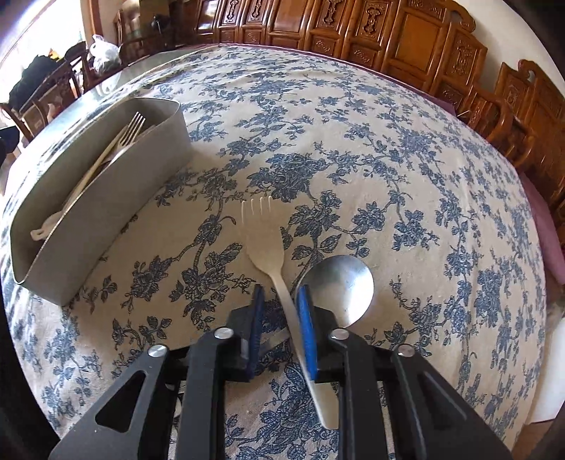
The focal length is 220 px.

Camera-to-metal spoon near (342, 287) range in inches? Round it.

5 inches

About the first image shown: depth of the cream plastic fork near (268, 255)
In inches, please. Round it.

6 inches

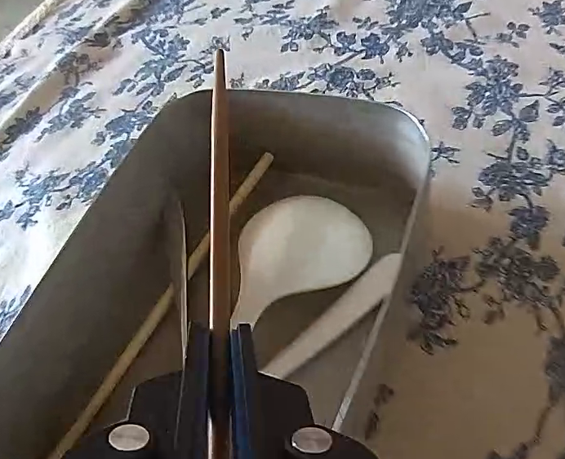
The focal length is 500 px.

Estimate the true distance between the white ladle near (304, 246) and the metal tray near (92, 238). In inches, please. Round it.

3 inches

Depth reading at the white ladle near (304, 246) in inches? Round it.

7 inches

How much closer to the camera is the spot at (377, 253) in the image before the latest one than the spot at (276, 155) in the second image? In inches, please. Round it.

4 inches

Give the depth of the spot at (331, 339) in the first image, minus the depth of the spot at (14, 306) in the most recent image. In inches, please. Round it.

-6 inches

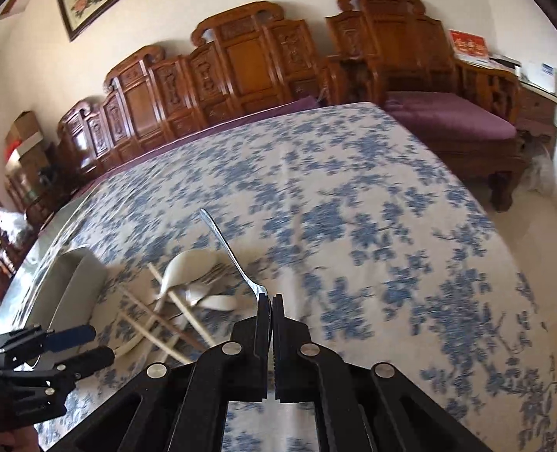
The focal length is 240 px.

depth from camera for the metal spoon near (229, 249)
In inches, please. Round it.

10 inches

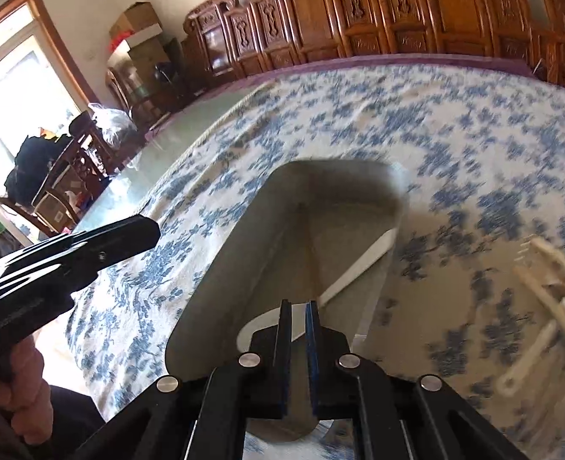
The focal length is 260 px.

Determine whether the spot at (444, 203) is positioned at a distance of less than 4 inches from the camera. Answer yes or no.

No

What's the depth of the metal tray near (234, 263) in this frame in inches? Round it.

8 inches

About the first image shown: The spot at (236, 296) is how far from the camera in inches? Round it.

5 inches

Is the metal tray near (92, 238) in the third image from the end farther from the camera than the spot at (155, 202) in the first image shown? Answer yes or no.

Yes

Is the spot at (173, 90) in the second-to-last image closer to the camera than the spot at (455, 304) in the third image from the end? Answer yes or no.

No

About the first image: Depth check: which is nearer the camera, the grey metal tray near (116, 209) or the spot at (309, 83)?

The grey metal tray near (116, 209)

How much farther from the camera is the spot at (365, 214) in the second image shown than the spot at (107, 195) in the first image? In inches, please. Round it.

4 inches

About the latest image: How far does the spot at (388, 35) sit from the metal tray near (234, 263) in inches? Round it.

49 inches

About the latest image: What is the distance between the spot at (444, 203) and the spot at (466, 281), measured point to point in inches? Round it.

3 inches

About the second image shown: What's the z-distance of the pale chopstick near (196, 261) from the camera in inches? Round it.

9 inches

